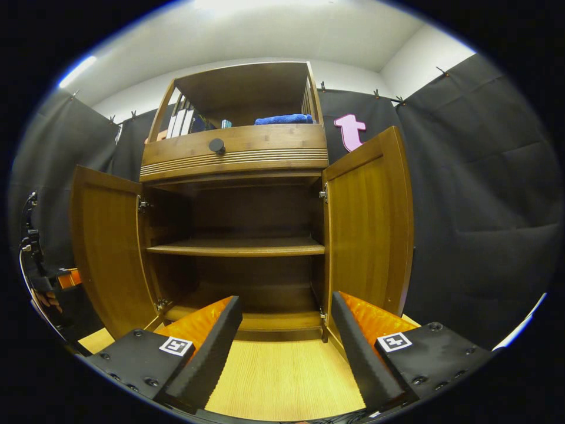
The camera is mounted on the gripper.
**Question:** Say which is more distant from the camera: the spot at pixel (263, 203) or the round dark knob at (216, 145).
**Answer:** spot at pixel (263, 203)

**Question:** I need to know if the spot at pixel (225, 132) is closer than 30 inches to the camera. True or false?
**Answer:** true

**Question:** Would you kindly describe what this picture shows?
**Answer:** A fisheye view shows a two-fingered gripper in front of a brown wooden cabinet with its lower doors open, surrounded by dark curtains.

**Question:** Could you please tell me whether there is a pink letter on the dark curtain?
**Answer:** Yes, there is.

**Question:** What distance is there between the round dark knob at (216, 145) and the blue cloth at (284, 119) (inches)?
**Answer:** 8.7

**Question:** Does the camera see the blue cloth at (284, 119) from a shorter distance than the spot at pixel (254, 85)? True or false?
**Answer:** true

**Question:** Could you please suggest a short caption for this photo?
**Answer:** Gripper facing an open wooden cabinet

